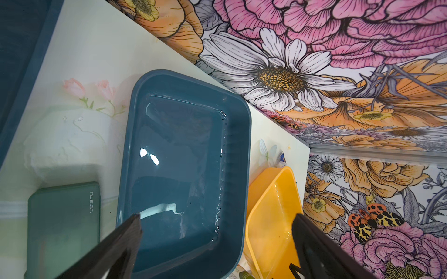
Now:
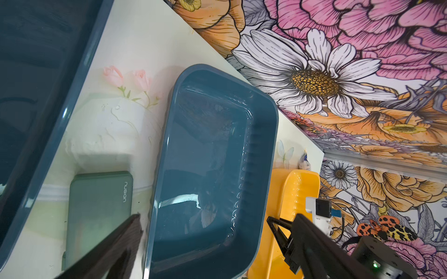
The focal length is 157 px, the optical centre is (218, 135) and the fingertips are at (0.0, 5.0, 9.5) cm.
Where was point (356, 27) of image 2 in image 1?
[299, 23]
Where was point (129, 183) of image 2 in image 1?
[95, 193]
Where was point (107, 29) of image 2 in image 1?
[56, 43]
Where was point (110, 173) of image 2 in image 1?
[74, 185]
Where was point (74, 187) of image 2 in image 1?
[32, 202]
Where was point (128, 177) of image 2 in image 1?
[94, 187]
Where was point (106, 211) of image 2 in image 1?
[72, 224]
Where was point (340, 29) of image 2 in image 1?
[287, 26]
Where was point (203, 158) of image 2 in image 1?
[179, 163]
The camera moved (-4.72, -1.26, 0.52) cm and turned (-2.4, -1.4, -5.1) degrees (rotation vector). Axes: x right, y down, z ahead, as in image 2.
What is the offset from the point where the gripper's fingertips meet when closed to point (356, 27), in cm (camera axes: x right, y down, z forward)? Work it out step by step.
In image 1: (299, 23)
Lens distortion: small
With the camera's turn undone = (299, 23) rotated by (2.4, 1.4, 5.1) degrees = (317, 19)
Disparity in x = 317 - 356 = -39 px
Pixels from centre = 317 - 218 = 99 px
Depth = (focal length · move right - pixels from centre · move ahead) / disparity = (157 · (-4.72) - 99 · 0.52) / (-39) = (-741.04 - 51.48) / (-39) = -792.52 / (-39) = 20.3 cm
Right of the camera ≈ 17.9 cm
Down from the camera ≈ -13.1 cm
Offset = (right, down, depth) - fingertips = (17.9, -13.1, 20.3) - (0.0, 5.0, 9.5) = (17.9, -18.1, 10.8) cm
Is that point where the fingertips would close? no
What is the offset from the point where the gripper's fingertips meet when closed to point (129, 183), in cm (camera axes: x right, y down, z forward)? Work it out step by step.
In image 1: (95, 193)
Lens distortion: small
With the camera's turn undone = (95, 193) rotated by (2.4, 1.4, 5.1) degrees = (98, 174)
Disparity in x = 98 - 129 = -31 px
Pixels from centre = 98 - 218 = -120 px
Depth = (focal length · move right - pixels from centre · move ahead) / disparity = (157 · (-4.72) - (-120) · 0.52) / (-31) = (-741.04 - (-62.4)) / (-31) = -678.64 / (-31) = 21.9 cm
Right of the camera ≈ -12.4 cm
Down from the camera ≈ 6.4 cm
Offset = (right, down, depth) - fingertips = (-12.4, 6.4, 21.9) - (0.0, 5.0, 9.5) = (-12.4, 1.4, 12.4) cm
Is that point where the fingertips would close? no
